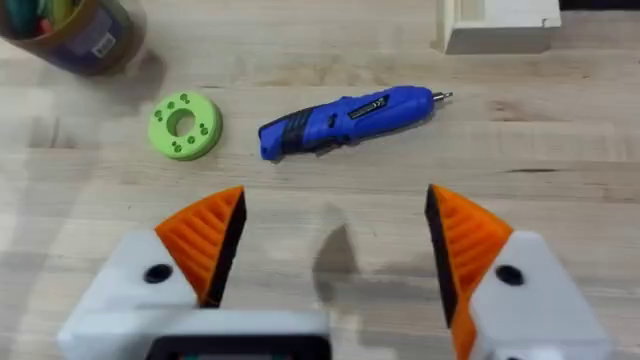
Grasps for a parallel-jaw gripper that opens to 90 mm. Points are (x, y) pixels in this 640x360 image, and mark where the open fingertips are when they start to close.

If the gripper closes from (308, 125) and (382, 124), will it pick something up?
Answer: No

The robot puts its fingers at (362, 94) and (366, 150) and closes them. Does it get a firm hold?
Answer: Yes

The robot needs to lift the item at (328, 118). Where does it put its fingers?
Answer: [[331, 94], [359, 157]]

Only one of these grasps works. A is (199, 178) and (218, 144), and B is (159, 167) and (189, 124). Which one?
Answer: B

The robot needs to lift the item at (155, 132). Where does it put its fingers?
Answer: [[188, 127], [214, 95]]

